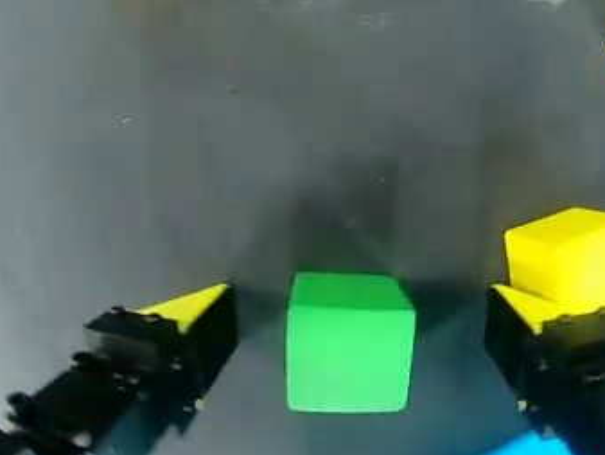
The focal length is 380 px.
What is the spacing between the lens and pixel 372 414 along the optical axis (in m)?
0.118

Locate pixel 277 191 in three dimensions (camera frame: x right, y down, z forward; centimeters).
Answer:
(-0.7, -1.0, 10.9)

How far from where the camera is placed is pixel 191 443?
0.128 metres

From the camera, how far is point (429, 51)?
0.097m

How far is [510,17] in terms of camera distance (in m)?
0.092

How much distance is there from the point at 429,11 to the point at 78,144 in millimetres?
124

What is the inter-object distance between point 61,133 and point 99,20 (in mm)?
42

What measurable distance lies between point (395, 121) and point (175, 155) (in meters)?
0.067

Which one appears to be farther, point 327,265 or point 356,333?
point 327,265

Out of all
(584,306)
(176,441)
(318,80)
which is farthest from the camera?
(176,441)

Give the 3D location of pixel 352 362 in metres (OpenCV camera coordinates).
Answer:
(0.010, 0.030, 0.081)

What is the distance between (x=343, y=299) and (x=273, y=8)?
85mm

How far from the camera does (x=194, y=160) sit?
0.360 ft

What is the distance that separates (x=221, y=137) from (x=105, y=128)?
4.3 centimetres

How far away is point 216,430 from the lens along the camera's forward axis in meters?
0.125

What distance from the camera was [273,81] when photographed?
10.4cm

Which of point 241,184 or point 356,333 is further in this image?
point 241,184

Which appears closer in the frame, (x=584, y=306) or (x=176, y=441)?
(x=584, y=306)

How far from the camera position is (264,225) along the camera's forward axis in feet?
0.363

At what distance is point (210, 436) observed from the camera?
12.6 centimetres

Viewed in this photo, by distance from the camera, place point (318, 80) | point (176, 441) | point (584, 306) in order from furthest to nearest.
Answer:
point (176, 441), point (318, 80), point (584, 306)

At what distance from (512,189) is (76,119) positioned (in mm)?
146

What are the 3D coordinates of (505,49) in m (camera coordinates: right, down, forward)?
(0.061, -0.053, 0.095)
